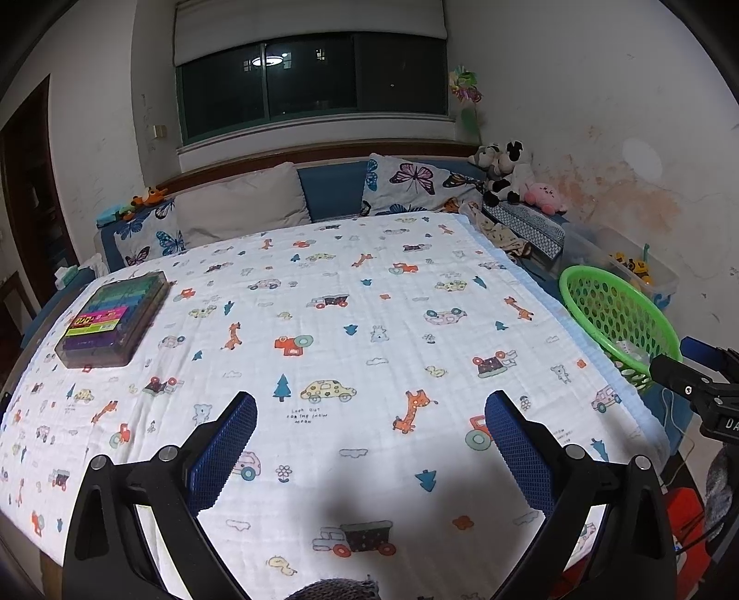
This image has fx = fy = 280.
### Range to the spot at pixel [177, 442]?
20.6 centimetres

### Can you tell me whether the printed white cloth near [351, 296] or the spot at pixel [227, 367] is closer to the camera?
The spot at pixel [227, 367]

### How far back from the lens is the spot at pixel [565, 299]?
33.2 centimetres

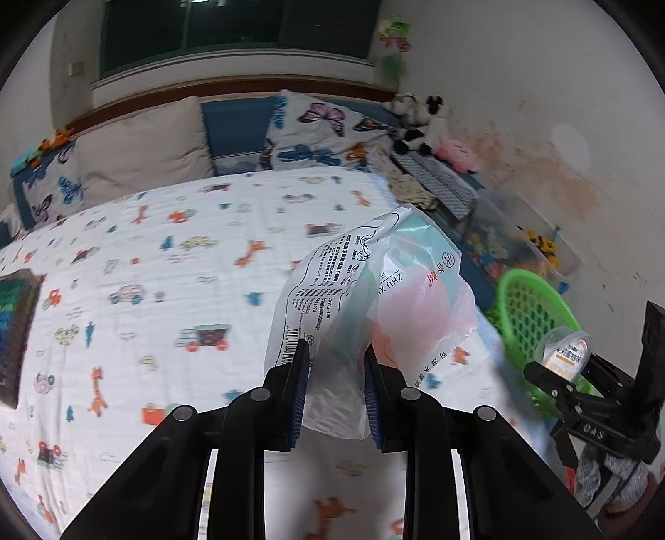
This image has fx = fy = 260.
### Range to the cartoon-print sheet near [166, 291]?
24.1 centimetres

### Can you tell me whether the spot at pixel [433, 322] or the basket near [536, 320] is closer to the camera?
The spot at pixel [433, 322]

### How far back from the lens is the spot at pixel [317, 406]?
12.4 centimetres

